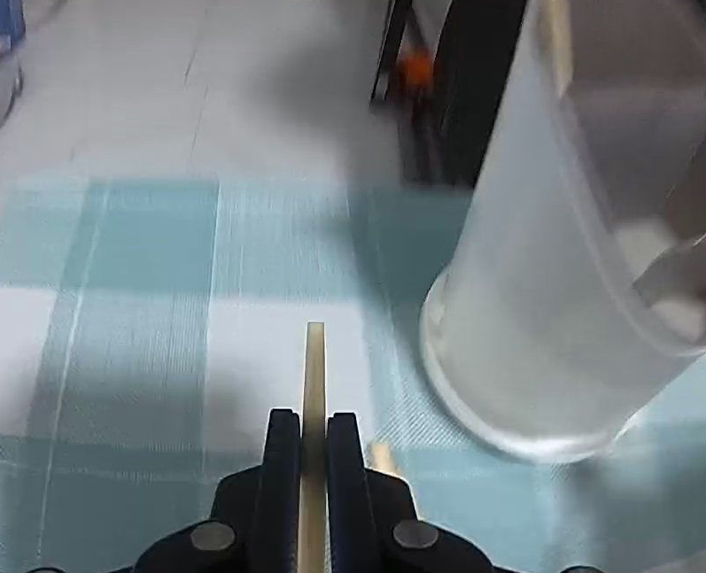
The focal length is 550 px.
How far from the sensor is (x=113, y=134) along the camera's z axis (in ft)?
3.000

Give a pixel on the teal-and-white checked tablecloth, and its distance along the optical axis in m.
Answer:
(151, 259), 0.259 m

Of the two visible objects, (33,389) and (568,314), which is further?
(33,389)

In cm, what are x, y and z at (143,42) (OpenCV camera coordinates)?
(-48.3, -58.3, 113.1)

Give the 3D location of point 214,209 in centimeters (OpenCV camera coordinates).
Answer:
(-7.4, -4.2, 28.6)

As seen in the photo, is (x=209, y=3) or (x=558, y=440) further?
(x=209, y=3)

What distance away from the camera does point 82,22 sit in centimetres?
116.0

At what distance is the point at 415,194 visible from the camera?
1.063 ft

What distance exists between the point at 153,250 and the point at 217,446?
10.9 centimetres

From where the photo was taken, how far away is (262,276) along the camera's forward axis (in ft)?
0.872

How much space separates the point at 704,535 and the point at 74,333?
0.328 meters

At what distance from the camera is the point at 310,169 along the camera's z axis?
942 mm

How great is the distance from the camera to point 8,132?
2.853 ft

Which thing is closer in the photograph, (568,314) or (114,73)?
(568,314)

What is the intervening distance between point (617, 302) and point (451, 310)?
80 millimetres

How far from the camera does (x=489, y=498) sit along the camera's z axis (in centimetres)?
21.7

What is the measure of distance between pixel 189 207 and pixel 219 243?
30 mm

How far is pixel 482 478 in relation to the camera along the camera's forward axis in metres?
0.223
